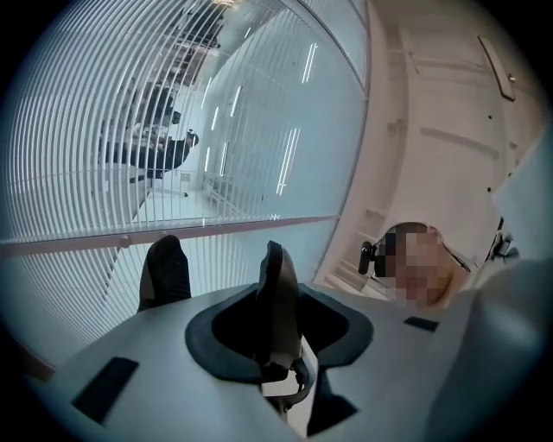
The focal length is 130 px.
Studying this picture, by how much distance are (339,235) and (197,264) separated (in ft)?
4.160

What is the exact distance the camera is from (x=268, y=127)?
1.258 feet

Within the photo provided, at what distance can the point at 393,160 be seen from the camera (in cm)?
145.1

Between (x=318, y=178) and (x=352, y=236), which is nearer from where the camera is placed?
(x=318, y=178)

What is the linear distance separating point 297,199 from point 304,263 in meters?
0.599

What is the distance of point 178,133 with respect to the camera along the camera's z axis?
0.764ft

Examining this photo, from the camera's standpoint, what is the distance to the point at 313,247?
3.242ft

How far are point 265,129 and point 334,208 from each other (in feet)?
2.627

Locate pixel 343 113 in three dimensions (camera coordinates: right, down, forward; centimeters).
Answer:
(40.4, -66.0, 62.4)

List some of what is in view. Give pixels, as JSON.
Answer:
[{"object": "blinds", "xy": [103, 130]}, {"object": "office chair", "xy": [156, 173]}]

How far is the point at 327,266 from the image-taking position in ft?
4.910

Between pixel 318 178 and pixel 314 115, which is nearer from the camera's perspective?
pixel 314 115

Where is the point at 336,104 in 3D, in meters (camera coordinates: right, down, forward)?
(0.329, -0.650, 0.556)

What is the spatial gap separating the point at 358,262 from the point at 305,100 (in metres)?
2.134

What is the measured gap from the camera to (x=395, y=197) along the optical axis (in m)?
1.488

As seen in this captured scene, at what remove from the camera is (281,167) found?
0.489 meters

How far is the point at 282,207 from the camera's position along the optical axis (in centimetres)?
57.8

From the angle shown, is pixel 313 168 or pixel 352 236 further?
pixel 352 236
